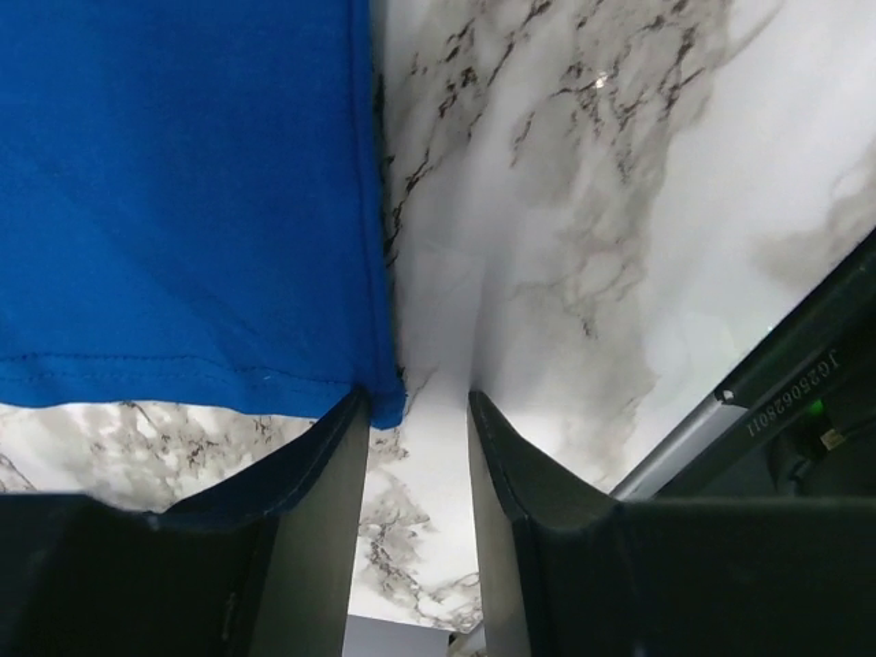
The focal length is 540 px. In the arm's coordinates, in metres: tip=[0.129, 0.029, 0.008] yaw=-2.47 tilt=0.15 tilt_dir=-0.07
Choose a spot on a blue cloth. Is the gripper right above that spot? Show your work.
Blue cloth: pixel (193, 259)
Where the gripper would land: (419, 397)
Gap right in the image ≈ -0.049 m
Gap up in the image ≈ 0.048 m
Image right, in the arm's axes = (cos(yaw), sin(yaw)) = (cos(-2.47), sin(-2.47)) = (-0.783, -0.622)
Image up, in the arm's axes = (-sin(yaw), cos(yaw)) = (0.622, -0.783)
Move = gap right × image right + gap up × image up = -0.049 × (-0.783, -0.622) + 0.048 × (0.622, -0.783) = (0.068, -0.007) m
Target = tip + move = (0.129, 0.029) + (0.068, -0.007) = (0.197, 0.022) m
Distance to move = √(0.068² + (-0.007)²) = 0.068 m
Lined up (within 0.02 m)? 0.068 ≥ 0.02, so no
